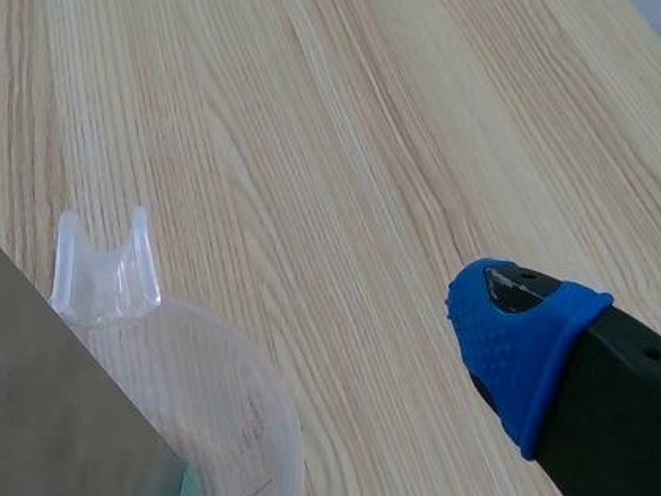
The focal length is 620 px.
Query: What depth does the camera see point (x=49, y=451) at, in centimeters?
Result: 12.0
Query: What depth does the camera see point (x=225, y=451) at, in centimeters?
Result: 24.3
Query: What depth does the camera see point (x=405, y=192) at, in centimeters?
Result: 33.3
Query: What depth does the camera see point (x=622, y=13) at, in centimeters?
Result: 46.2
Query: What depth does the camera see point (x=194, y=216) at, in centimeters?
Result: 29.6
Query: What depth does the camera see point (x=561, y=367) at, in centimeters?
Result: 9.1
